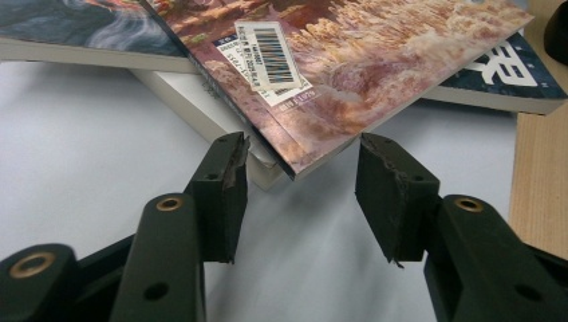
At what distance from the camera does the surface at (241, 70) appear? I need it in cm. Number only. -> 10.8
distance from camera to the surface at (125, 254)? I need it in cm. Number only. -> 6.6
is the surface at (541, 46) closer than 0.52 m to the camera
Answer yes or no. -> Yes
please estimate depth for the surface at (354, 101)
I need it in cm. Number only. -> 11.0
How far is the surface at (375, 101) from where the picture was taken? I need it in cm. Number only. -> 11.2
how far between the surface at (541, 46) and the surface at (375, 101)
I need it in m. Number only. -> 0.249
